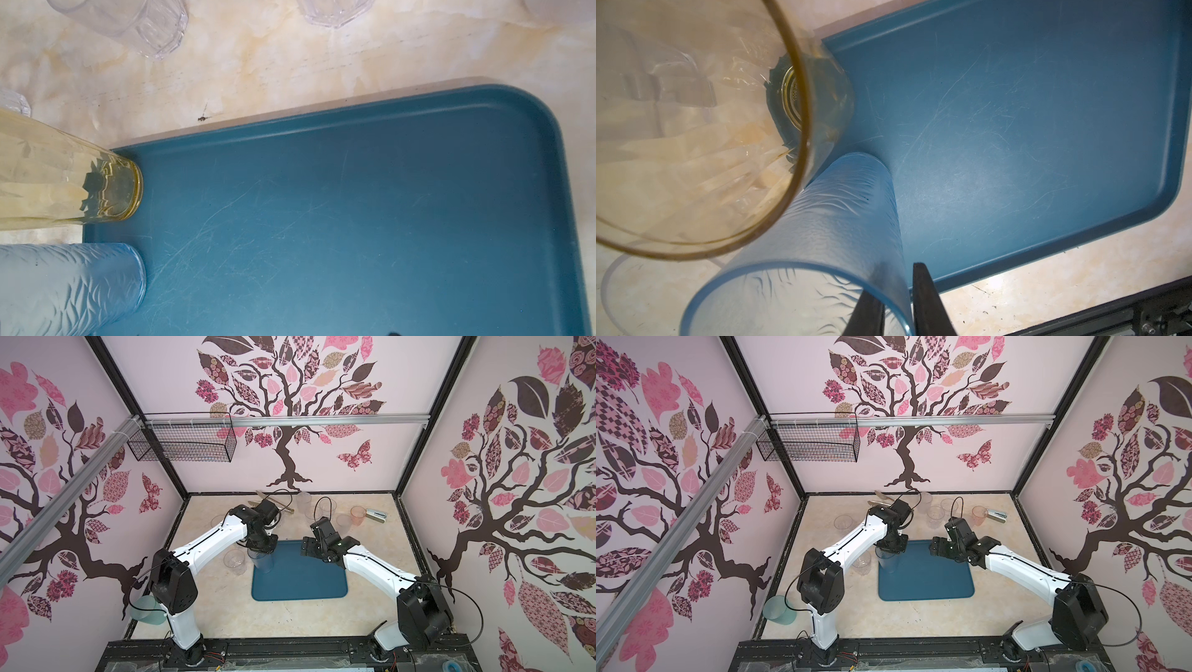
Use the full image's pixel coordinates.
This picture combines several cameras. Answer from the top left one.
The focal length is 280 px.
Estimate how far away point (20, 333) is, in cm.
17.3
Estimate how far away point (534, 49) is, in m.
0.18
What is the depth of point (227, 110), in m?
0.26
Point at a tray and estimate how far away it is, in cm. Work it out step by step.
Location: (393, 235)
Endpoints: (146, 269), (581, 269)
Size in the image = 581 - 146 = 435 px
True size ≈ 31.1 cm
Depth = focal length * true size / size in the image = 280 * 31.1 / 435 = 20.0 cm
